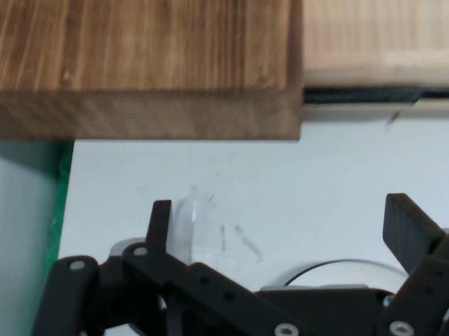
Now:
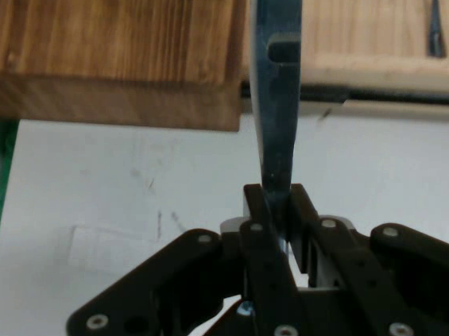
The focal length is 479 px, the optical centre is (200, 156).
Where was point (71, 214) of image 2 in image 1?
[130, 234]
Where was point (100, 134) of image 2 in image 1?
[155, 151]
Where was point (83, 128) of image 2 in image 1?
[137, 145]
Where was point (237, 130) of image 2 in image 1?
[298, 139]
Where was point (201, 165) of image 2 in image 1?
[260, 177]
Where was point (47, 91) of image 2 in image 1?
[102, 109]
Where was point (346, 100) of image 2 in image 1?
[419, 99]
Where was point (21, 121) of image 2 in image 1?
[77, 141]
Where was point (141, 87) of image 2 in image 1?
[197, 98]
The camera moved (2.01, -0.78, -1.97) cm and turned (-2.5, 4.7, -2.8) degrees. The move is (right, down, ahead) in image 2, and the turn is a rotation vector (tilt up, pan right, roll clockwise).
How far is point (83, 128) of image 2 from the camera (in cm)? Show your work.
In image 1: (137, 145)
Lens distortion: small
With the camera's turn undone = (137, 145) rotated by (2.5, -4.7, 2.8) degrees = (97, 120)
Disparity in x = 97 - 83 = 14 px
Pixels from centre = 97 - 200 = -103 px
Depth = (focal length × move right - pixels from centre × move ahead) / disparity = (479 × 2.01 - (-103) × (-1.97)) / 14 = (962.79 - 202.91) / 14 = 759.88 / 14 = 54.3 cm
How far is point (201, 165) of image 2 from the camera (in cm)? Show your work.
In image 1: (260, 177)
Lens distortion: small
With the camera's turn undone = (260, 177) rotated by (2.5, -4.7, 2.8) degrees = (220, 158)
Disparity in x = 220 - 201 = 19 px
Pixels from centre = 220 - 200 = 20 px
Depth = (focal length × move right - pixels from centre × move ahead) / disparity = (479 × 2.01 - 20 × (-1.97)) / 19 = (962.79 - (-39.4)) / 19 = 1002.19 / 19 = 52.7 cm
